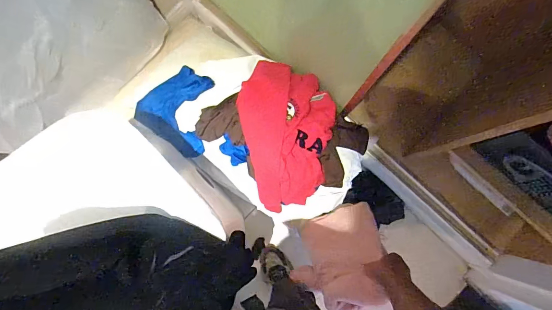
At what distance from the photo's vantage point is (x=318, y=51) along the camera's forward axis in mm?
1009

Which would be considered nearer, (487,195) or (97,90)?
(487,195)

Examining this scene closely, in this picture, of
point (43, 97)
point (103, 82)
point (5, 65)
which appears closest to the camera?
point (5, 65)

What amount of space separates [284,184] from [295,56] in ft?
1.382

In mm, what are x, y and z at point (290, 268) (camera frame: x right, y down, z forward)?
(47, 377, 1091)

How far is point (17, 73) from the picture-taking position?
3.044ft

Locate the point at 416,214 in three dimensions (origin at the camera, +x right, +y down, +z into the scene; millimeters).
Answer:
(476, 200, 1110)

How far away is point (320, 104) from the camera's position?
3.034ft

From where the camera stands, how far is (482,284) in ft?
3.365

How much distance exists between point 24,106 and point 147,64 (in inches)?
18.05

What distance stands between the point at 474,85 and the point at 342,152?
37.6 centimetres

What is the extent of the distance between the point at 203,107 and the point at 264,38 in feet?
1.016

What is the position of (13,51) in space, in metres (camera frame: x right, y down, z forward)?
(-0.710, -0.279, 0.887)

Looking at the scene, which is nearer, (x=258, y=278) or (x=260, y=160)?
(x=260, y=160)

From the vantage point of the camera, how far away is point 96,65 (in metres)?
1.121

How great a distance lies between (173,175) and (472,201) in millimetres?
838

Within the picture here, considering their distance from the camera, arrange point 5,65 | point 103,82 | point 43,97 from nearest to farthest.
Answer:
1. point 5,65
2. point 43,97
3. point 103,82

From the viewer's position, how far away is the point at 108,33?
1061 mm

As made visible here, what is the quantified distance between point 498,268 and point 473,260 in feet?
0.243

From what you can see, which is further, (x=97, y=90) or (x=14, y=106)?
(x=97, y=90)

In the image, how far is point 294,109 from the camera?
0.904m

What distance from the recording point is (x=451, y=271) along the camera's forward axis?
3.601 ft

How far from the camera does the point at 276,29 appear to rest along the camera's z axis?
41.44 inches
